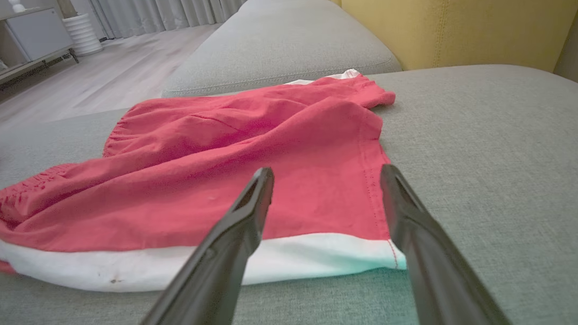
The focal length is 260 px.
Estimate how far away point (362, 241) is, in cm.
15.5
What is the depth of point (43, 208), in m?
0.174
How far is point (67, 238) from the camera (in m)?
0.164
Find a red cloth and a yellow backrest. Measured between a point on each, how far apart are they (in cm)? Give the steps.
Red cloth: pixel (143, 198), depth ≈ 18.3 cm
Yellow backrest: pixel (465, 2), depth ≈ 46.5 cm
Difference across the image ≈ 48.8 cm
Depth difference = 46.5 − 18.3 = 28.2 cm
Distance = √(difference across the image² + depth difference²) = √(48.8² + 28.2²) = 56.4 cm
